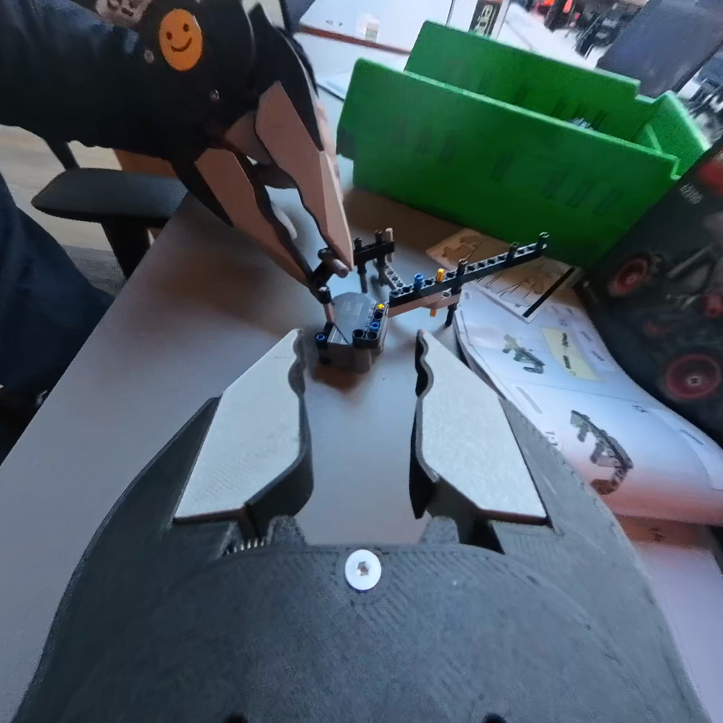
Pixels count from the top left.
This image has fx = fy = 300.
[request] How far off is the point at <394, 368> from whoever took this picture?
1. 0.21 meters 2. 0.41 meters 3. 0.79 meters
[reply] 1. 0.21 meters
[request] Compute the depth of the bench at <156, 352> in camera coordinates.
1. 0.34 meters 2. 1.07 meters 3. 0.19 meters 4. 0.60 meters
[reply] 3. 0.19 meters
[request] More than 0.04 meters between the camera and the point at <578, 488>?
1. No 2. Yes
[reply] 2. Yes
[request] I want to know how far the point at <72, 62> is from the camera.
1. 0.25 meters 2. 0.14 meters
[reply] 1. 0.25 meters
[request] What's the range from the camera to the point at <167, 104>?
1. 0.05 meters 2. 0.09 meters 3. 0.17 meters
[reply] 3. 0.17 meters
